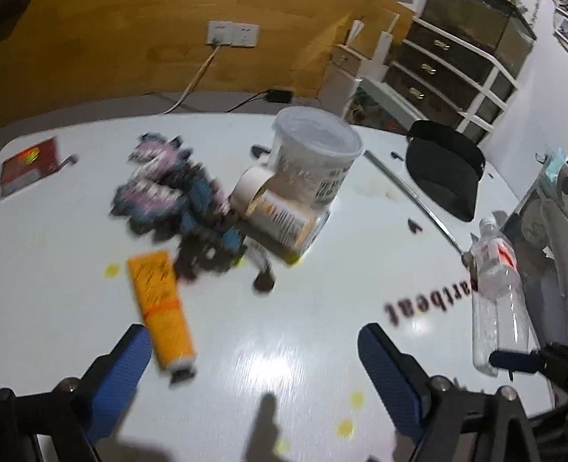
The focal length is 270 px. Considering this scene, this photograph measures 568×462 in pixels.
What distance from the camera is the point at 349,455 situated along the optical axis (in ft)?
0.492

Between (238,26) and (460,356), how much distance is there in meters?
1.007

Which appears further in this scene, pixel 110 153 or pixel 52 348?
pixel 110 153

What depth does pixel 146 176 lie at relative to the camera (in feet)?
0.749

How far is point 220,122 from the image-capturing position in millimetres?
370

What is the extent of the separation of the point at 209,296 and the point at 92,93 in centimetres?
94.9

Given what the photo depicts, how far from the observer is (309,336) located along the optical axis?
20.7cm

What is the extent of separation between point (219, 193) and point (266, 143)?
16.0cm

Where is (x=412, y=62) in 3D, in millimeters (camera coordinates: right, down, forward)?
(405, -517, 653)

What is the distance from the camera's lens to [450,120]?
1.940 ft

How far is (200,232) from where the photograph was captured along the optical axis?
0.673 feet

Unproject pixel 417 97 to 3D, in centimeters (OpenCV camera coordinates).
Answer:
(40.6, -39.8, 67.3)

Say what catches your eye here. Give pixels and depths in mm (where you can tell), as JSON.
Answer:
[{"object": "red box", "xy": [29, 165], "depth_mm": 209}, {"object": "white table", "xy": [300, 285], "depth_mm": 235}, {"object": "clear lidded tub", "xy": [311, 152]}, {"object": "orange tube", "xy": [163, 308], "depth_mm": 173}, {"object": "knitted cloth", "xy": [171, 197], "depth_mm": 220}, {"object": "toothpick jar", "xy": [278, 210], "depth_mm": 226}]

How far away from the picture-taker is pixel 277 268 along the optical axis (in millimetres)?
239

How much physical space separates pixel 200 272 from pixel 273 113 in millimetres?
763

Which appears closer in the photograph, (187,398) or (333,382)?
(187,398)

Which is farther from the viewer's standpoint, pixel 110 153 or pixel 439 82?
pixel 439 82

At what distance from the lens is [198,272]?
216 mm
